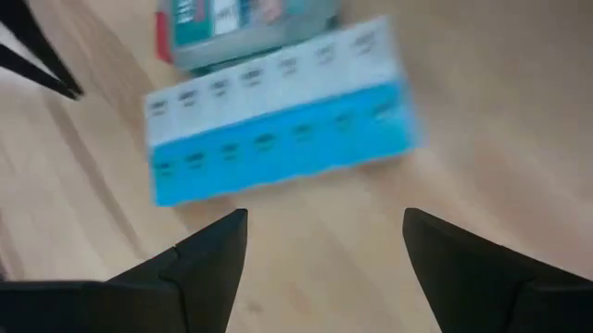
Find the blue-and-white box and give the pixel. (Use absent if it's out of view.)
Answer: [277, 137]
